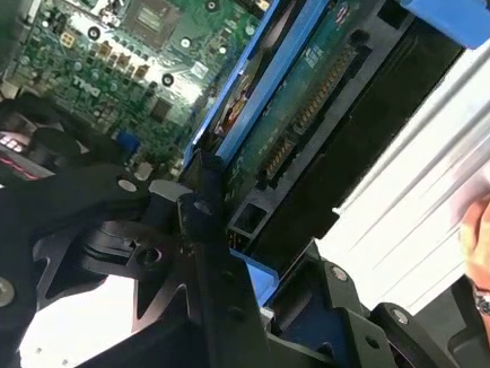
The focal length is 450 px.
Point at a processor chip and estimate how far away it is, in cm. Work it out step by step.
Location: (152, 17)
Opposite edges: (129, 4), (172, 32)
Span in pixels = √((172 − 129)² + (32 − 4)²) = 51 px
True span ≈ 4.2 cm
Distance = focal length × true span ÷ span in pixels = 450 × 4.2 ÷ 51 = 37.1 cm
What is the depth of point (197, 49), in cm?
39.4
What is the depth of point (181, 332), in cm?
8.1
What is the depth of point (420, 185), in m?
0.475
